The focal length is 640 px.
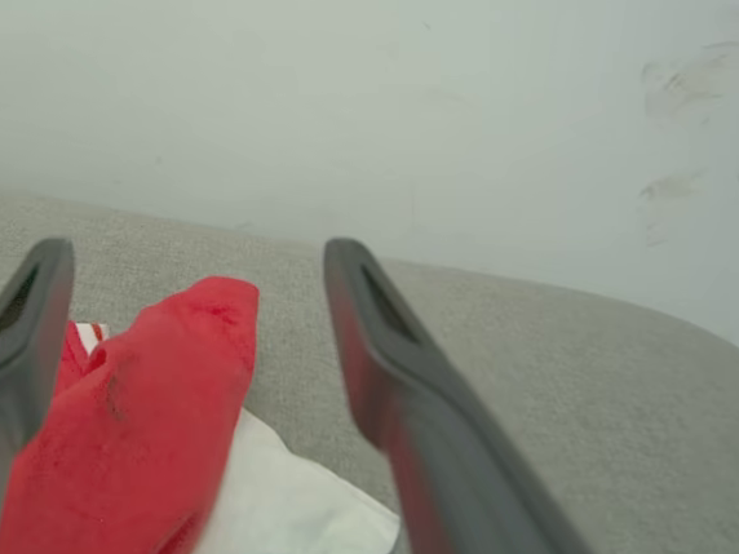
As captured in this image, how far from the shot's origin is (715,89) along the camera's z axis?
22.46 inches

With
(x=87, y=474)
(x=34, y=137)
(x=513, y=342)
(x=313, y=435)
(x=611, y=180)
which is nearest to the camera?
(x=87, y=474)

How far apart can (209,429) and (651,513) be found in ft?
0.636

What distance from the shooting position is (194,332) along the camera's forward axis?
22.4 centimetres

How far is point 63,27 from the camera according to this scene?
1.561ft

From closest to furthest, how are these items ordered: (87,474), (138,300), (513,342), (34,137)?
(87,474) → (138,300) → (513,342) → (34,137)

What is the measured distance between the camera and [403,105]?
0.549m

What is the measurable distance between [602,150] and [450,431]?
1.828 ft

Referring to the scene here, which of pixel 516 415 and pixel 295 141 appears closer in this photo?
pixel 516 415

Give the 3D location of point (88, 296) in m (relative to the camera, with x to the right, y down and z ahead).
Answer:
(-0.139, 0.011, 0.295)

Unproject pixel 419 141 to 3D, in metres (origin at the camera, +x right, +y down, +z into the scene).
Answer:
(0.041, -0.118, 0.567)

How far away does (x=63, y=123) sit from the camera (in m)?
0.519

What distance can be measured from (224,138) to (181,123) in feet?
0.134

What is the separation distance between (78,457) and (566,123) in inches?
19.93

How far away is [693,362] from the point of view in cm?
42.3

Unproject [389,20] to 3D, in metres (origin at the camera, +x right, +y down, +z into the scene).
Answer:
(0.017, -0.206, 0.509)

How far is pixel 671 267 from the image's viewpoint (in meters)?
0.660

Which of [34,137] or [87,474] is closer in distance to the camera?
[87,474]

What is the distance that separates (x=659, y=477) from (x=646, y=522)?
33 millimetres

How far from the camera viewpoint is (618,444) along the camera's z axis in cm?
32.8

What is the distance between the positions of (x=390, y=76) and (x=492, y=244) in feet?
0.619

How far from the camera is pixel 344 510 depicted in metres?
0.228

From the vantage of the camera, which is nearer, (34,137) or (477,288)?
(477,288)
